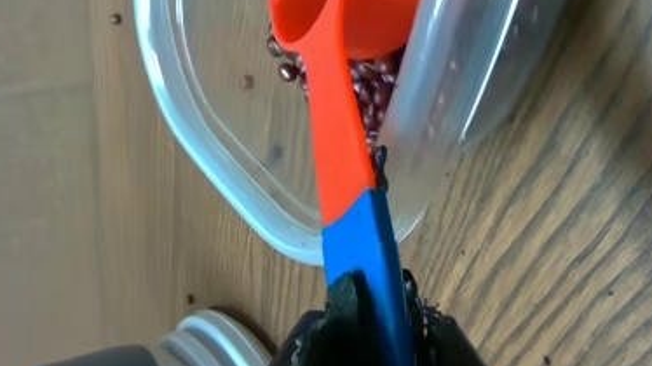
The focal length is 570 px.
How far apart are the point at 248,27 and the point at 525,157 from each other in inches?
6.04

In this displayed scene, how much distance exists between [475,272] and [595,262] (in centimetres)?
4.7

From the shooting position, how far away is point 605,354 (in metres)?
0.164

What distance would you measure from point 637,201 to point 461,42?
87 mm

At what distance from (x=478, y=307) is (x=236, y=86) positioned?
0.162 metres

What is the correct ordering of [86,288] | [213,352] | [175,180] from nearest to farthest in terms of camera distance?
[213,352] → [175,180] → [86,288]

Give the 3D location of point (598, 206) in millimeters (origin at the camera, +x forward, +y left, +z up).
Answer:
(152, -77, -7)

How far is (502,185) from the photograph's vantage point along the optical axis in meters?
0.176

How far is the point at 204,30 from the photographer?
0.978 ft

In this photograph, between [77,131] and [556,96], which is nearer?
[556,96]

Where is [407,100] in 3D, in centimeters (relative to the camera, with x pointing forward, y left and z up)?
(9.5, -1.4, 1.4)

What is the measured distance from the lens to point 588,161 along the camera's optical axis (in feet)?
0.495

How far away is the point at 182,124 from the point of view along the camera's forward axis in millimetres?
171

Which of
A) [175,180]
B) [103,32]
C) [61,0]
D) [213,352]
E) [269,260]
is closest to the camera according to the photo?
[269,260]

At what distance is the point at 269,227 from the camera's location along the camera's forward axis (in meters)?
0.145

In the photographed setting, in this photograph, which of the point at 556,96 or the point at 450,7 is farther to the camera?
the point at 556,96

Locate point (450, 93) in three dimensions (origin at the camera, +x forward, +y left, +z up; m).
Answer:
(0.094, -0.021, 0.015)

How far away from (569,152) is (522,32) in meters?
0.038

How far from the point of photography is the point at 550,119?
15.7 centimetres

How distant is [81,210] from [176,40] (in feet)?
1.474

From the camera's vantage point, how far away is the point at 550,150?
0.160 meters

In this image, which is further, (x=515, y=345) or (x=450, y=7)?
(x=515, y=345)

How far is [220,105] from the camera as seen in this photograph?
1.002ft
